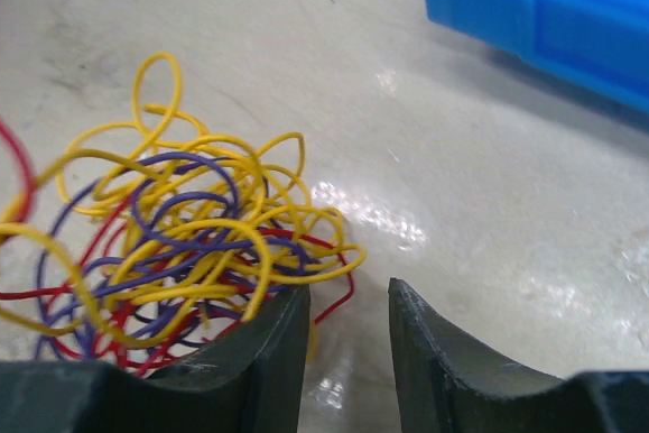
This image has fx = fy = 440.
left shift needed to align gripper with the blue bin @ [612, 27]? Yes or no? no
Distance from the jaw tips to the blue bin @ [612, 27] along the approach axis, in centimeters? Approximately 4.5 centimeters.
